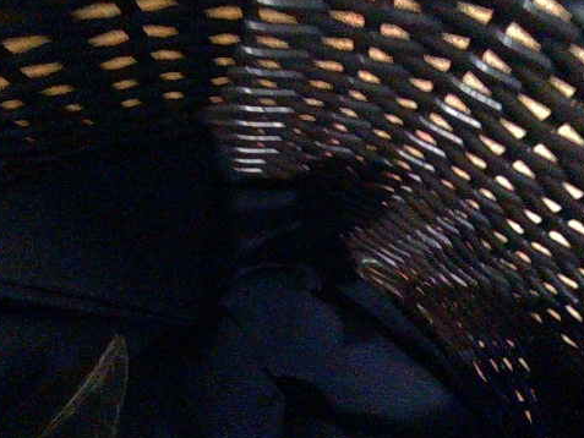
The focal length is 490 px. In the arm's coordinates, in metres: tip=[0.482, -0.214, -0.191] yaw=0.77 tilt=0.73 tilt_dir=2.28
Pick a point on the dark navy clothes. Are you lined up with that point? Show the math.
Dark navy clothes: at (289, 351)
Where the gripper would land if it went straight down: (281, 339)
Offset right in the picture ≈ 0.003 m
Offset up in the picture ≈ -0.004 m
Picture right, in the arm's axes = (cos(yaw), sin(yaw)) = (cos(0.77), sin(0.77)) = (0.718, 0.696)
Picture up, in the arm's axes = (-sin(yaw), cos(yaw)) = (-0.696, 0.718)
Move = offset right × picture right + offset up × picture up = 0.003 × (0.718, 0.696) + (-0.004) × (-0.696, 0.718) = (0.005, -0.001) m
Goal = tip + move = (0.482, -0.214) + (0.005, -0.001) = (0.487, -0.215) m
Length of the move = √(0.005² + (-0.001)²) = 0.005 m
Lined up (within 0.02 m)? 0.005 < 0.02, so yes
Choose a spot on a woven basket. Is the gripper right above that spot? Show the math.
Woven basket: at (435, 94)
Where the gripper would land if it went straight down: (281, 339)
Offset right in the picture ≈ 0.034 m
Offset up in the picture ≈ 0.066 m
Picture right, in the arm's axes = (cos(yaw), sin(yaw)) = (cos(0.77), sin(0.77)) = (0.718, 0.696)
Picture up, in the arm's axes = (-sin(yaw), cos(yaw)) = (-0.696, 0.718)
Move = offset right × picture right + offset up × picture up = 0.034 × (0.718, 0.696) + 0.066 × (-0.696, 0.718) = (-0.022, 0.071) m
Goal = tip + move = (0.482, -0.214) + (-0.022, 0.071) = (0.460, -0.143) m
Length of the move = √((-0.022)² + 0.071²) = 0.074 m
Lined up (within 0.02 m)? 0.074 ≥ 0.02, so no
